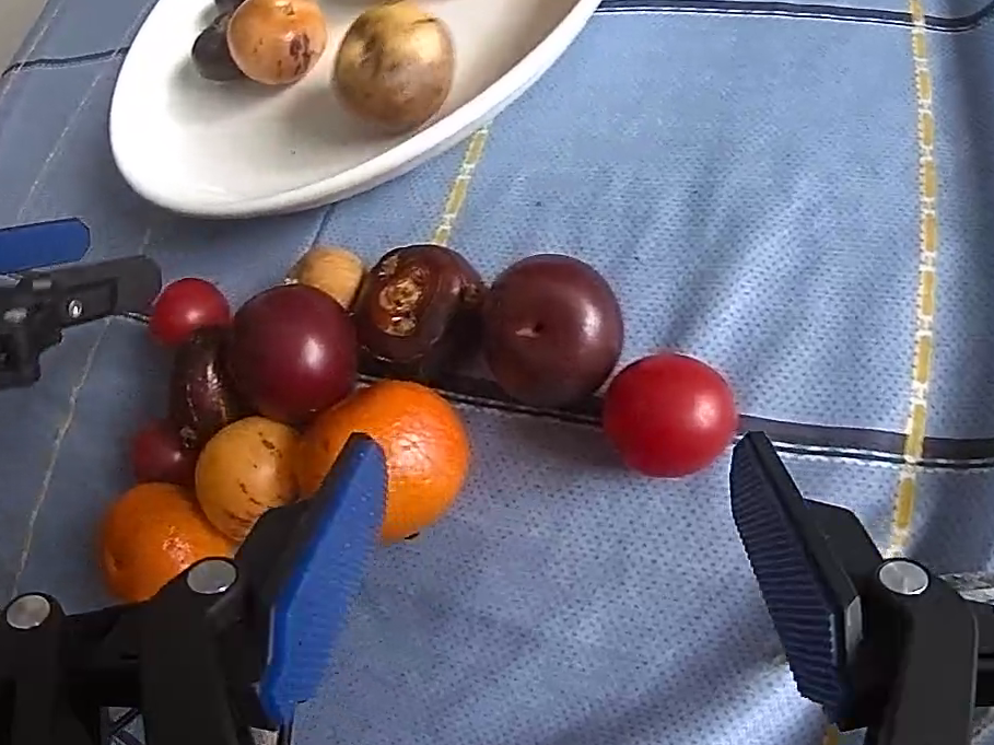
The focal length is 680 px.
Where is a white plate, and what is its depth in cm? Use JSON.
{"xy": [202, 147], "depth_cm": 26.5}
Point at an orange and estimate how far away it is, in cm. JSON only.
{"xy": [153, 532], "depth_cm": 15.8}
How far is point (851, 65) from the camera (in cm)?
21.9
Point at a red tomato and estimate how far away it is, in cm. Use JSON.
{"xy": [669, 418], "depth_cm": 15.4}
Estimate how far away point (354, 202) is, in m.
0.244
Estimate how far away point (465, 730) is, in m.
0.150
